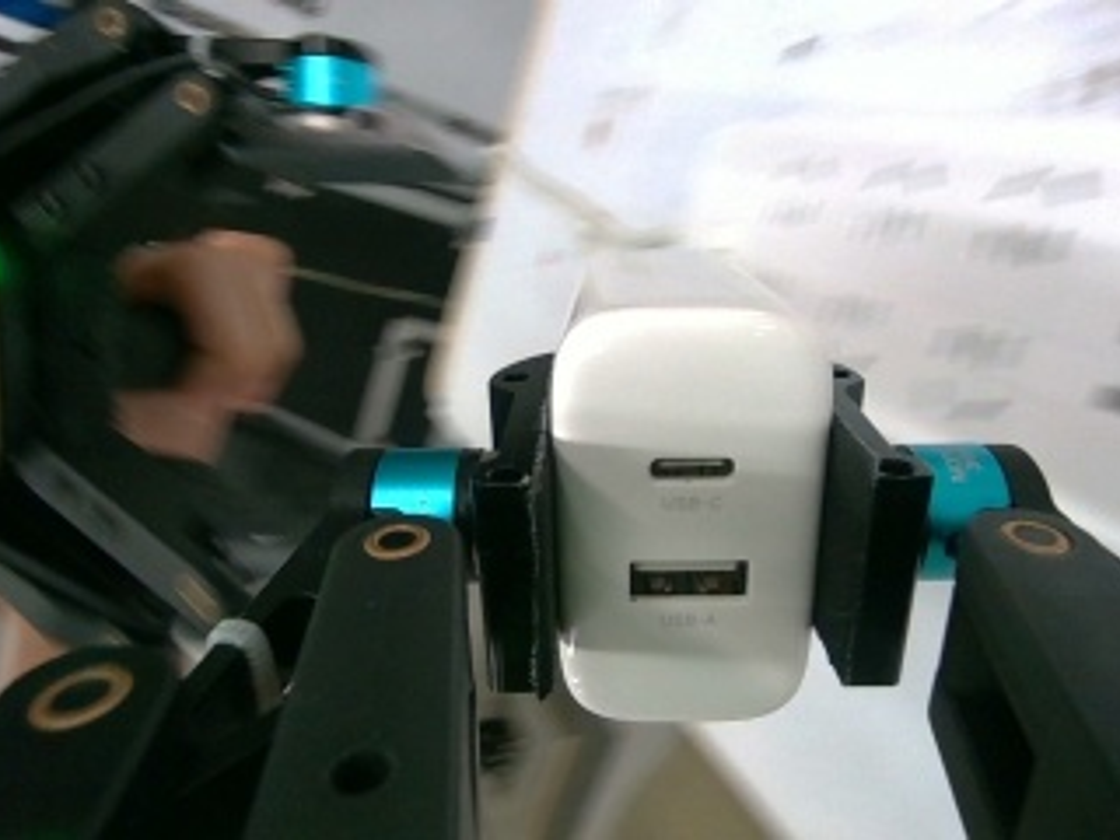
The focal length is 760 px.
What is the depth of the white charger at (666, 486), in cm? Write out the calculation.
Actual size ≈ 3.2 cm
Edge pixels: (558, 486), (820, 486)
Size in pixels = 820 - 558 = 262 px
Depth = focal length * actual size / size in pixels = 760 * 3.2 / 262 = 9.3 cm
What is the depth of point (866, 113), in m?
0.264
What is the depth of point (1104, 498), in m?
0.151
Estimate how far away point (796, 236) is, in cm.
24.0
